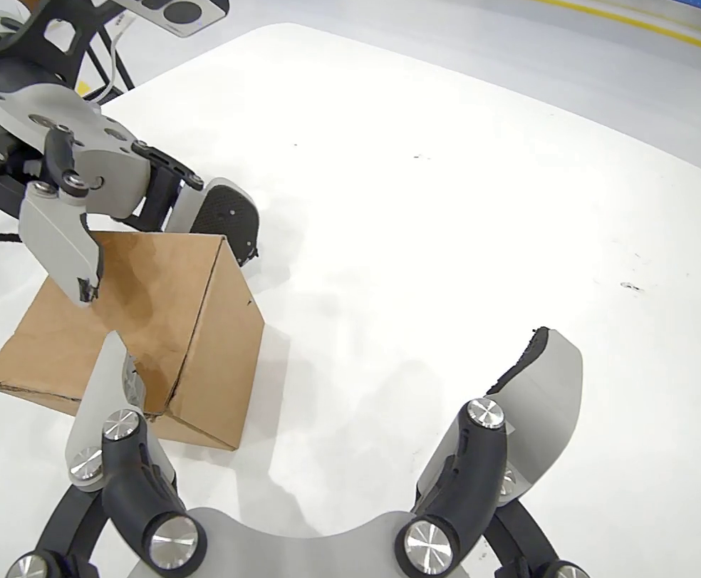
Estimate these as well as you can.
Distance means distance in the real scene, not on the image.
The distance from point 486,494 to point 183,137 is 41 cm.
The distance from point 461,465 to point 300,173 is 28 cm.
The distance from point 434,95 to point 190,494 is 39 cm.
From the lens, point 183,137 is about 36 cm away.
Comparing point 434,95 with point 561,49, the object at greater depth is point 561,49.
